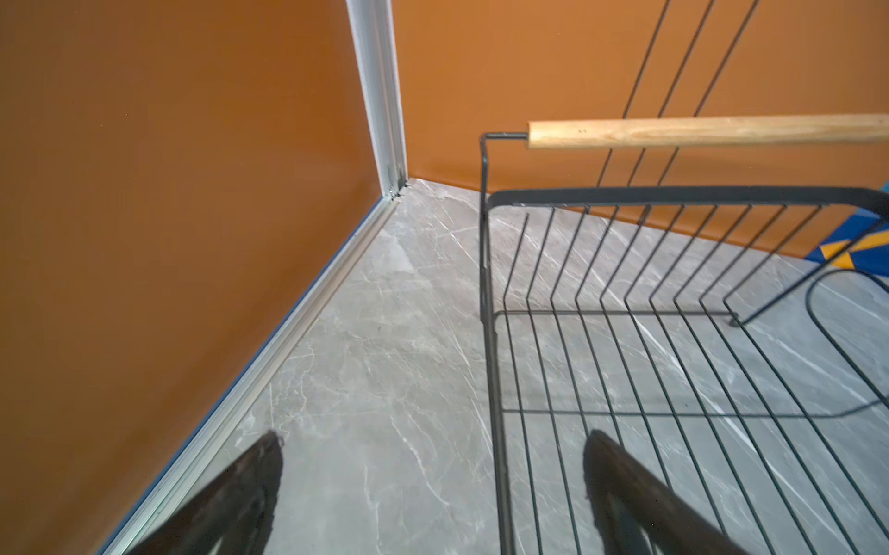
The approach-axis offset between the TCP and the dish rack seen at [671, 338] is 20.6 cm.
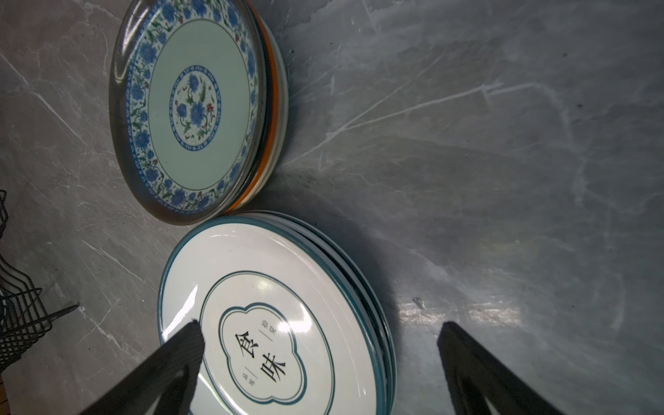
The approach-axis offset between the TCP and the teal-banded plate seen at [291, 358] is 3.6 cm.
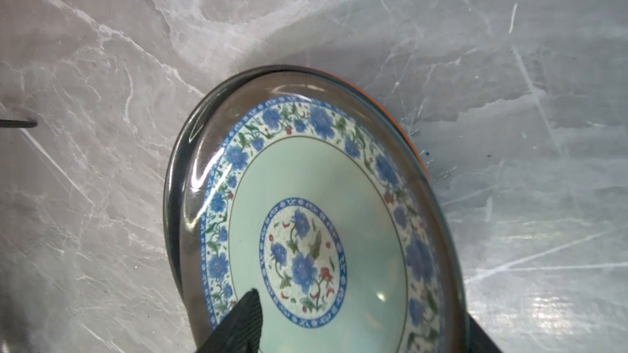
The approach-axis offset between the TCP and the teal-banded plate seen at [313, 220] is 2.5 cm.
